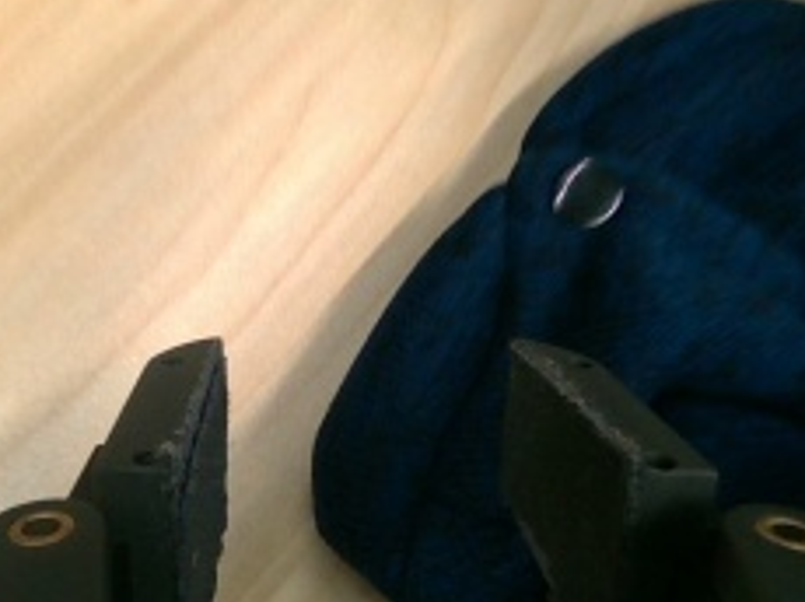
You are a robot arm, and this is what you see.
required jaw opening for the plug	Not in the image.
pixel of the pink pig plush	Not in this picture.
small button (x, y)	[589, 194]
